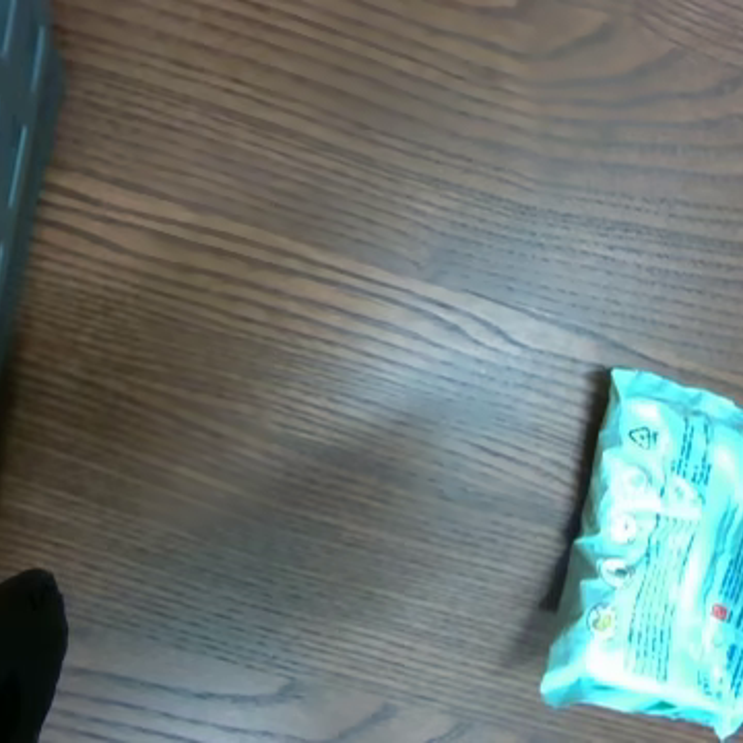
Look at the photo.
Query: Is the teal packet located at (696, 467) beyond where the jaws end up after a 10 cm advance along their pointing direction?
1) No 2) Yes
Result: 2)
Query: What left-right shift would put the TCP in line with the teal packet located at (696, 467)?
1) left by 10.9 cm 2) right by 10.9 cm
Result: 2)
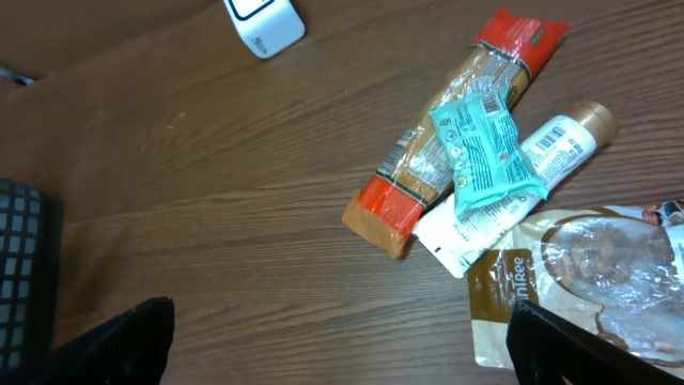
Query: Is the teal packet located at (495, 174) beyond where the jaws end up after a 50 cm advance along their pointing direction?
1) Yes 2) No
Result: 2)
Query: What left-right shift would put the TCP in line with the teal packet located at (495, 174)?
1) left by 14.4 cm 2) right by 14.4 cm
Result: 2)
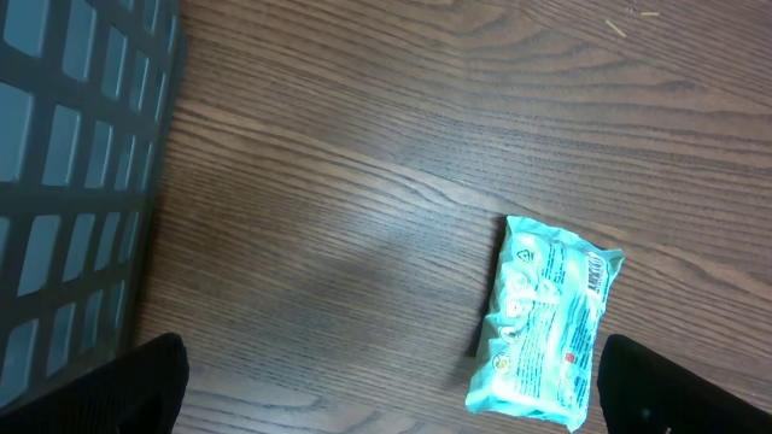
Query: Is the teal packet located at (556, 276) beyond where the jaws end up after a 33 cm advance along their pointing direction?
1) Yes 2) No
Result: 2)
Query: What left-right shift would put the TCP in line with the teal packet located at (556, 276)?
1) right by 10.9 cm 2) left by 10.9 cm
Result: 1)
